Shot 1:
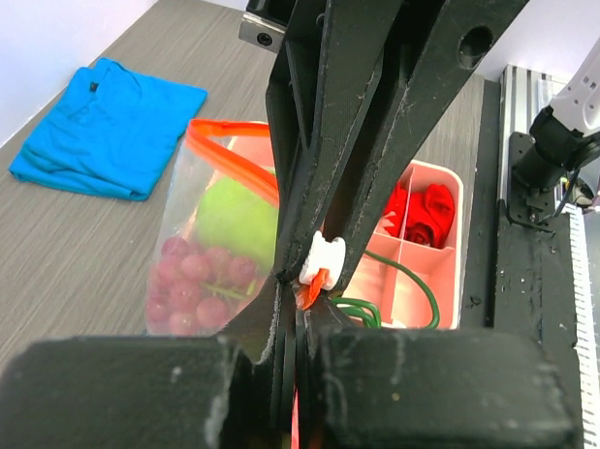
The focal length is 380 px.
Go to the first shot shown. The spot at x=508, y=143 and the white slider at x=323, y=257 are 67cm apart.
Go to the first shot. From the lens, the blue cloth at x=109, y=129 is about 58cm away.
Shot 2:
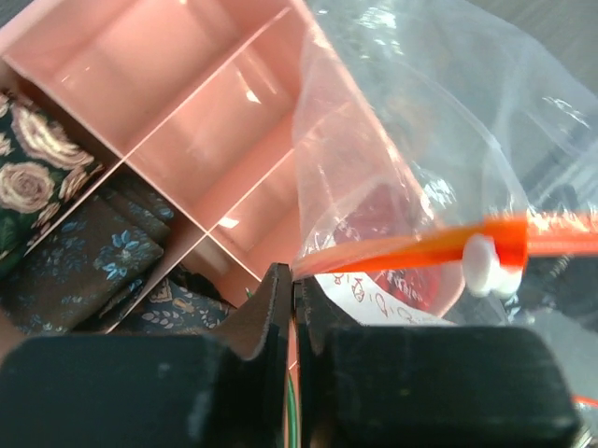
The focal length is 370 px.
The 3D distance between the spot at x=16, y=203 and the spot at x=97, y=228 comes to 3cm.
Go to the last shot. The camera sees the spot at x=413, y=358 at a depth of 3cm.
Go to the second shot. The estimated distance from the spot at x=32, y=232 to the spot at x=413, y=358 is 20cm.
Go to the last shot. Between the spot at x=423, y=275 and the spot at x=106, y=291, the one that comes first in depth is the spot at x=106, y=291.
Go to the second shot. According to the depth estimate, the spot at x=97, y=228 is 18cm from the camera.
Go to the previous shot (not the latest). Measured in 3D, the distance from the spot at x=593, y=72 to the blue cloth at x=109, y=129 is 64cm.
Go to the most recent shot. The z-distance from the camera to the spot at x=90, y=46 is 21cm.
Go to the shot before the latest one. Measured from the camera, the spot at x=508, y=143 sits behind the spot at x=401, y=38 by 56cm.
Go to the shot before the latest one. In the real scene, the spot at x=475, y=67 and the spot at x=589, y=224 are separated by 63cm, point to point.
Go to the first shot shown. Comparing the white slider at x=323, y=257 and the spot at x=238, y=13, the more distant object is the spot at x=238, y=13.
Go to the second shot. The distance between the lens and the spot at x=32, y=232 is 17cm.
